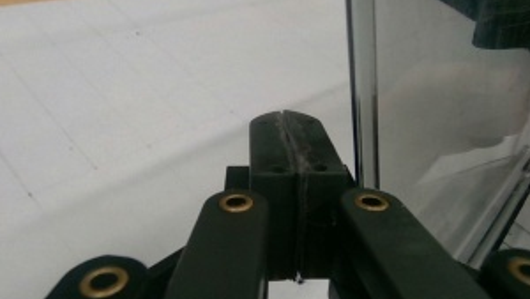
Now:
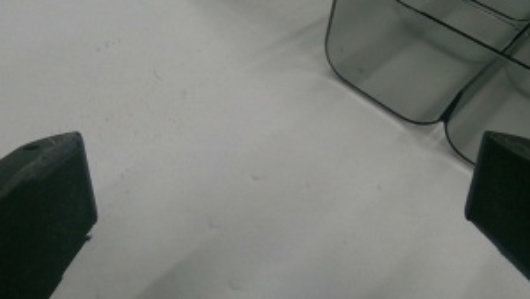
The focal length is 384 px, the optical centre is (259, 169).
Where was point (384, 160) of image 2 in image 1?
out of view
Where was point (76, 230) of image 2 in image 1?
on the gripper
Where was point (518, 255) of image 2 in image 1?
on the gripper
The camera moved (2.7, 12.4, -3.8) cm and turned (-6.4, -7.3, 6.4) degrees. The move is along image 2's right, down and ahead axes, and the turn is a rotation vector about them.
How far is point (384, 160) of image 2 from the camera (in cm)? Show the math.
In image 1: out of view, so can't triangulate
Estimated depth ≈ 14.8 cm
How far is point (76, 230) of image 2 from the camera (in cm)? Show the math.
In image 1: it moves with the camera, so can't triangulate
Estimated depth ≈ 7.6 cm
